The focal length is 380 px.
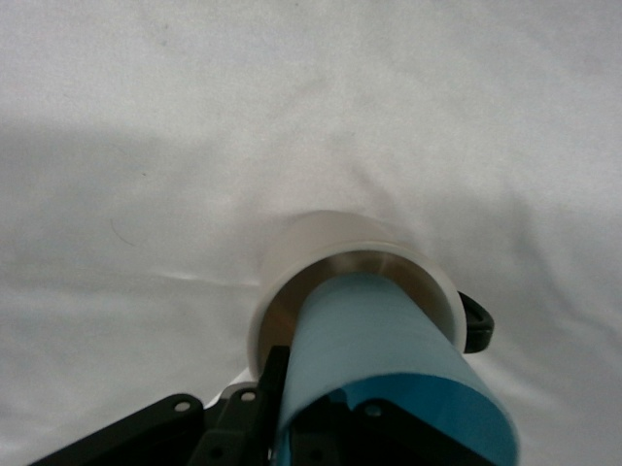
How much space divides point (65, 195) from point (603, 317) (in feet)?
1.19

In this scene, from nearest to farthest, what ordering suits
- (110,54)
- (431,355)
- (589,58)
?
(431,355) < (110,54) < (589,58)

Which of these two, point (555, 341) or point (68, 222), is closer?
point (68, 222)

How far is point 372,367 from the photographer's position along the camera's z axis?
0.11 metres

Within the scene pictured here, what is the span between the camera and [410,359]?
114 mm

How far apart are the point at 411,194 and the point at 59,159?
0.20m

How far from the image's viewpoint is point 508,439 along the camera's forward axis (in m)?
0.13

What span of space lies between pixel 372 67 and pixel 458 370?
16.6 centimetres

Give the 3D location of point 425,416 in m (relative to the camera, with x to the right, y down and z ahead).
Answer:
(0.049, 0.080, 0.167)

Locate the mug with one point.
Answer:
(321, 257)

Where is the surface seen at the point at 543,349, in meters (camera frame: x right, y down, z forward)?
(0.166, 0.081, 0.270)

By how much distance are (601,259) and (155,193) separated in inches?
11.52

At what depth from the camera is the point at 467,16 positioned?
208 millimetres

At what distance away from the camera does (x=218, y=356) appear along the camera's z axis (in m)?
0.25

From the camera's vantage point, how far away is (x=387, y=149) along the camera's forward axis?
222mm

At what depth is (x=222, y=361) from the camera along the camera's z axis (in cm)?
24.7

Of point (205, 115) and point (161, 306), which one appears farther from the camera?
point (161, 306)

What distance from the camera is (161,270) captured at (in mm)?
227
